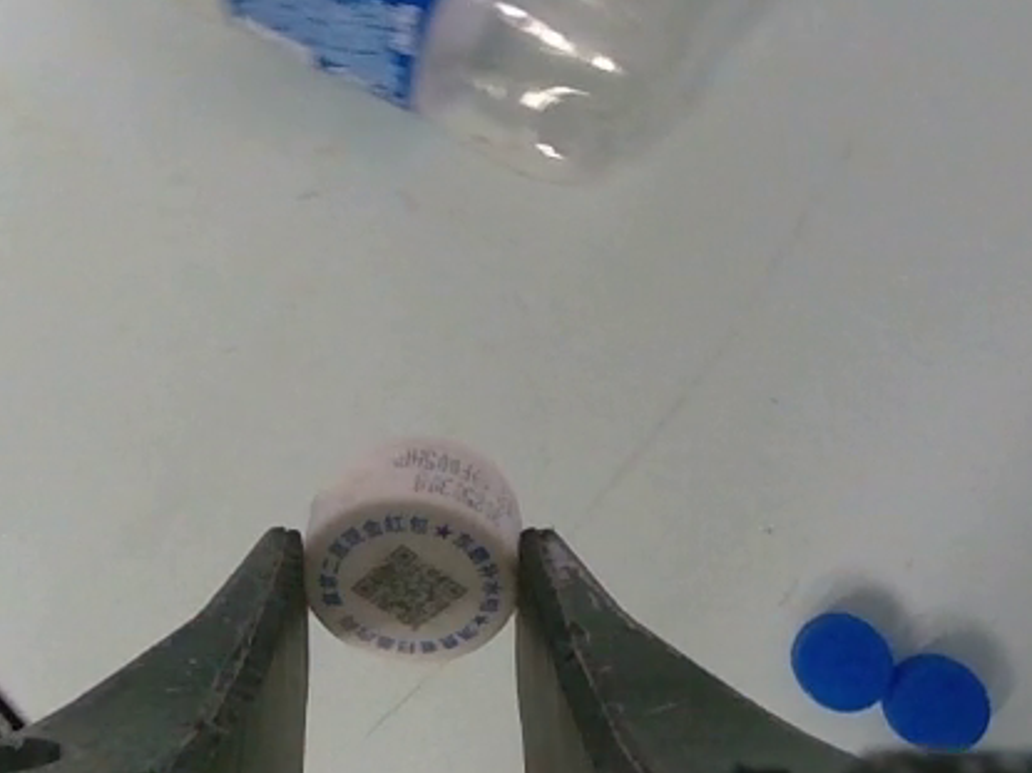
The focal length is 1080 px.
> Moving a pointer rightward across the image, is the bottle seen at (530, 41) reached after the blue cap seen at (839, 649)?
No.
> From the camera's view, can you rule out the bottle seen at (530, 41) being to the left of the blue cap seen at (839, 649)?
No.
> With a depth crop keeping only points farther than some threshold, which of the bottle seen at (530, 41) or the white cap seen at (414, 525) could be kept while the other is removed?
The bottle.
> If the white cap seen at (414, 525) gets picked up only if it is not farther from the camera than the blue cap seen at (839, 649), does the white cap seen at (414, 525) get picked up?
Yes.
